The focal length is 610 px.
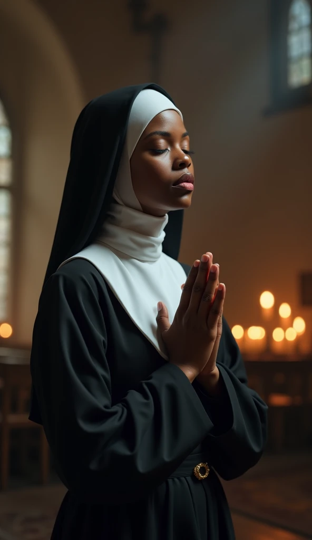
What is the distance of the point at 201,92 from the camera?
871 centimetres

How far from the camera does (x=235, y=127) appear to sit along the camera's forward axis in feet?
27.7

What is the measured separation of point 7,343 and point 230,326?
349cm

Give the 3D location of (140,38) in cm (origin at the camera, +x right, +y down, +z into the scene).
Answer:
(-23, -341, 905)

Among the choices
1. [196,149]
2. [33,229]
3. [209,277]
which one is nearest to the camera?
[209,277]

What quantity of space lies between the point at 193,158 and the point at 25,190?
11.4 feet

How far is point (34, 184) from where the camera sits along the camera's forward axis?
412 inches

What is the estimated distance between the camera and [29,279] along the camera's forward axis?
10.2 m

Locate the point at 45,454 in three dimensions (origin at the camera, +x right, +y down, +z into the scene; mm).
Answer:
(-919, 1525, 5090)

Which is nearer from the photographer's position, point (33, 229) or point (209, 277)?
point (209, 277)

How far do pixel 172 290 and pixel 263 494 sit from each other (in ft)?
11.8

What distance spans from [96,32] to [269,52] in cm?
262

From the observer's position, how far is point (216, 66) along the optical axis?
862 cm

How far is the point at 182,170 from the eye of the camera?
155 centimetres

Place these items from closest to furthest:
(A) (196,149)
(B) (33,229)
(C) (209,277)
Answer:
(C) (209,277), (A) (196,149), (B) (33,229)

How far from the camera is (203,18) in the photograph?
865cm

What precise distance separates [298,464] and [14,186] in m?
7.12

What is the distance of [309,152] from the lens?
7.65 meters

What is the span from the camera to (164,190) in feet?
5.02

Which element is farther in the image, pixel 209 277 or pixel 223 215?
pixel 223 215

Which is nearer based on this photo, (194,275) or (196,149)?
(194,275)

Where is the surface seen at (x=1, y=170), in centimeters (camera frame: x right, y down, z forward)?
(-275, -178, 1097)

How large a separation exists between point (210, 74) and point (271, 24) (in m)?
1.05
